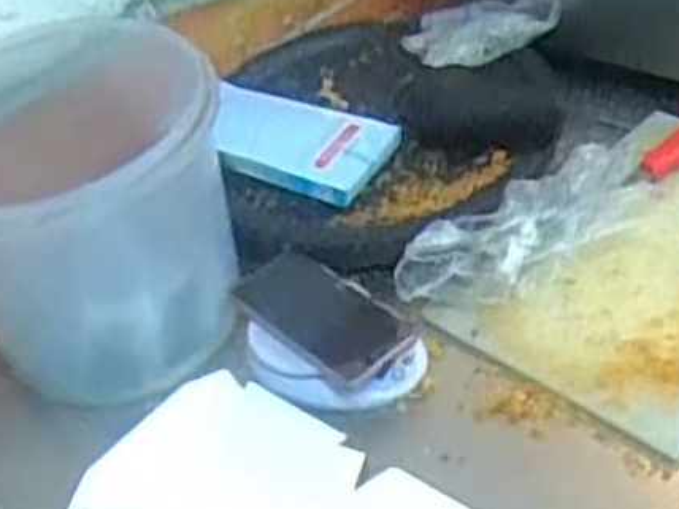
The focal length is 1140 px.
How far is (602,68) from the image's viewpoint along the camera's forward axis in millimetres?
1143

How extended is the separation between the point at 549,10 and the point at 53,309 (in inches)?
22.67

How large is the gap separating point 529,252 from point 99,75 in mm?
404

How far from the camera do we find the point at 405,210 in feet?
3.45

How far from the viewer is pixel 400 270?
969 millimetres

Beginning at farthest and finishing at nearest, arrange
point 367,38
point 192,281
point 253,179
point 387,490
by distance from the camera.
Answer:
point 367,38
point 253,179
point 192,281
point 387,490

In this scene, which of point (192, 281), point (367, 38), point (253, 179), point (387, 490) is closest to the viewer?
point (387, 490)

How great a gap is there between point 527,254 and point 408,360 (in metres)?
0.14

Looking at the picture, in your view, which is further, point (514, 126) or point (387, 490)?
point (514, 126)

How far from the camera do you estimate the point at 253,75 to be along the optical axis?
3.975 ft

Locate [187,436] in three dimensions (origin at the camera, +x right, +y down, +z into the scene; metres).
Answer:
(-0.119, 0.144, 0.899)

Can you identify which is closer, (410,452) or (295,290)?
(410,452)

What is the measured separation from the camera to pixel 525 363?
35.75 inches

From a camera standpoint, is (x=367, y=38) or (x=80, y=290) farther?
(x=367, y=38)

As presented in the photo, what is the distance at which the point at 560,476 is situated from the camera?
825 millimetres

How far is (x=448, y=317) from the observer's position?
3.117 feet

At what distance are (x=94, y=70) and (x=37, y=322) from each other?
0.806 ft

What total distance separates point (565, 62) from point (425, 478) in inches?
19.60

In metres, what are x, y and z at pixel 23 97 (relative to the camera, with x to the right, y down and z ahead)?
(-0.271, -0.134, 0.985)

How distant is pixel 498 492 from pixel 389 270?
0.754 ft

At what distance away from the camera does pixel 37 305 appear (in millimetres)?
876

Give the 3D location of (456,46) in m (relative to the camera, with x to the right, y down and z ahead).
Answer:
(0.118, -0.211, 1.165)

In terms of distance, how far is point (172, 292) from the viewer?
0.93 m
